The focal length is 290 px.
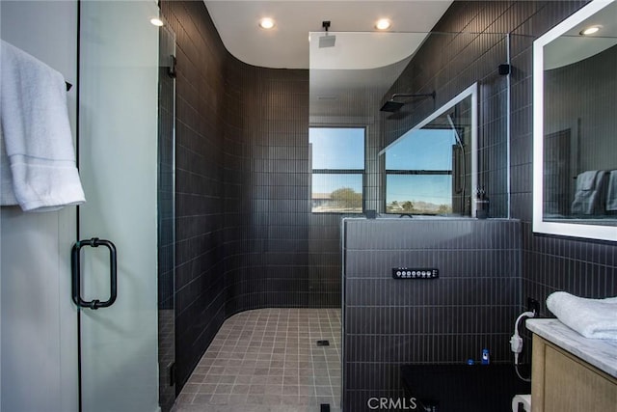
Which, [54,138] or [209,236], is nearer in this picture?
[54,138]

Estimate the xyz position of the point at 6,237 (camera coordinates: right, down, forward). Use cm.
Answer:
(-94, 10, 91)

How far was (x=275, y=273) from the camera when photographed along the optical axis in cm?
362

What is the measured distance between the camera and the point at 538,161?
61.2 inches

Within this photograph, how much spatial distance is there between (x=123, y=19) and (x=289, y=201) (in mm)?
2434

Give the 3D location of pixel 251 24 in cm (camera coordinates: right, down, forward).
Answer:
(-54, -171, 277)

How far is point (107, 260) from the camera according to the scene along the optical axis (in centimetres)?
133

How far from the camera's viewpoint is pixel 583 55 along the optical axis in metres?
1.32

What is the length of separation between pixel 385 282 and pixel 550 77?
1.36 meters

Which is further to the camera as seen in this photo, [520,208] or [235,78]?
[235,78]

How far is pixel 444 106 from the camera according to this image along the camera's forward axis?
2.18 meters

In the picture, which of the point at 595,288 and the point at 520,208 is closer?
the point at 595,288

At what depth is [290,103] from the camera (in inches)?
143

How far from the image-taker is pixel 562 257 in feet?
4.64

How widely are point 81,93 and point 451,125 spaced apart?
2142 mm

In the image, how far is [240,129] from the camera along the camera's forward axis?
3.54 m

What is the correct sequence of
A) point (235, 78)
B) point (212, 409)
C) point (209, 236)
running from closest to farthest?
1. point (212, 409)
2. point (209, 236)
3. point (235, 78)

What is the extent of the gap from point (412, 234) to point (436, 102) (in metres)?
1.15

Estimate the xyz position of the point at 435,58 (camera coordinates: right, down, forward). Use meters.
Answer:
(0.97, -1.13, 2.25)

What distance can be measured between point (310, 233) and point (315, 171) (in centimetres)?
65

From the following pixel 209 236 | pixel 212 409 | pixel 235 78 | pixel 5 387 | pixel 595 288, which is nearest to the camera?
pixel 5 387

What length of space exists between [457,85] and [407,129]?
18.7 inches

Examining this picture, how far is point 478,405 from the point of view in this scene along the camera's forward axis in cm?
133
